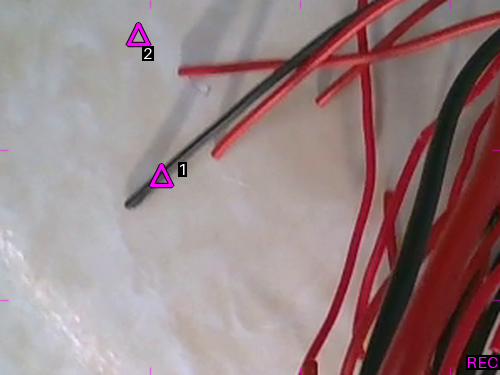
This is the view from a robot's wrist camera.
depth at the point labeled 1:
8in
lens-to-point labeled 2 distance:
9in
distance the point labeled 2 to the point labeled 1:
2in
